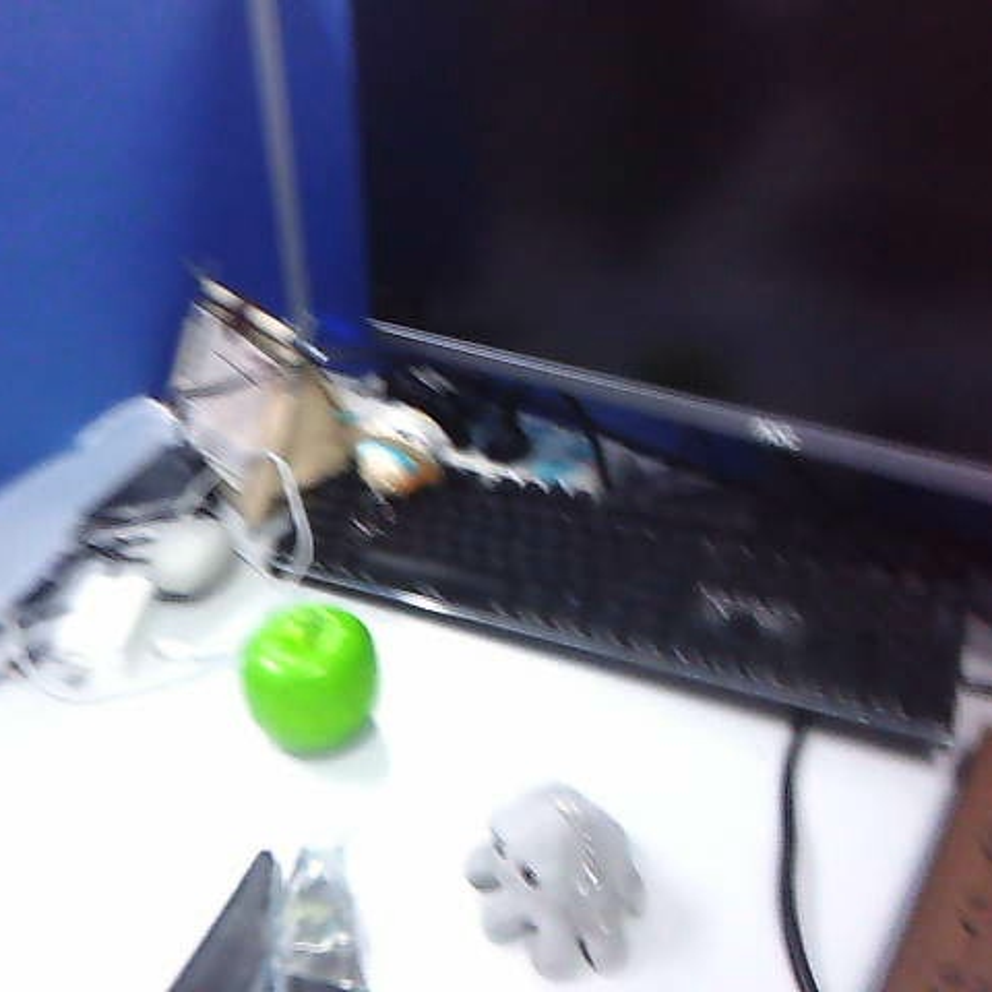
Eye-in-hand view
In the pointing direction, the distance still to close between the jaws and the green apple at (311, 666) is 32 cm.
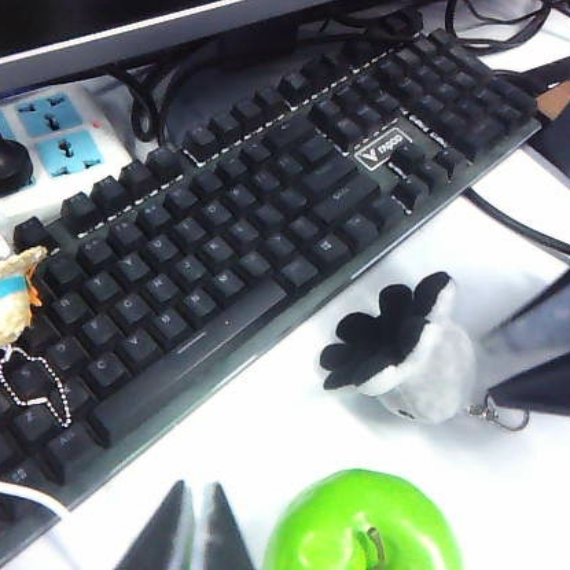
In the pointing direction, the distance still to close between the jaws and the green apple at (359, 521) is 9 cm.
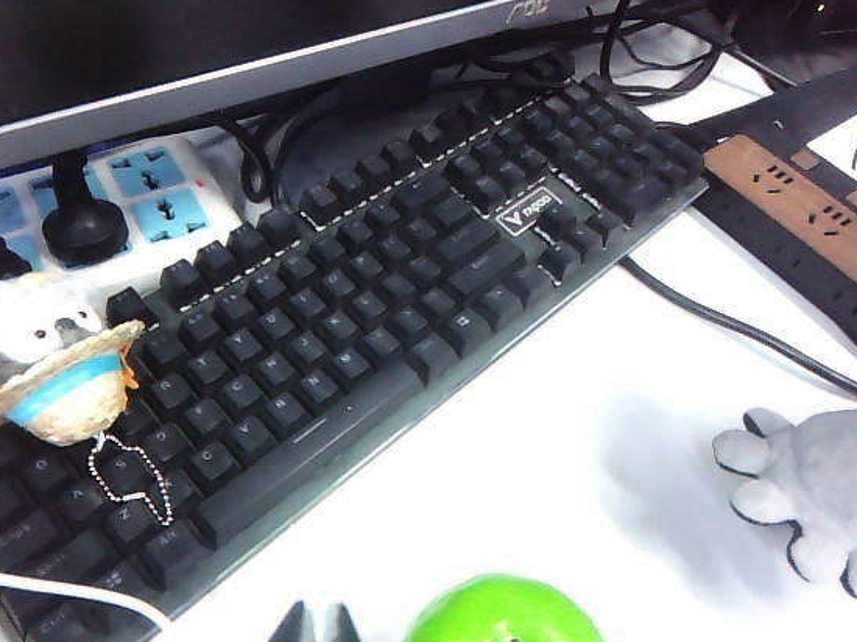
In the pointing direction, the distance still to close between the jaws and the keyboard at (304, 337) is 23 cm.
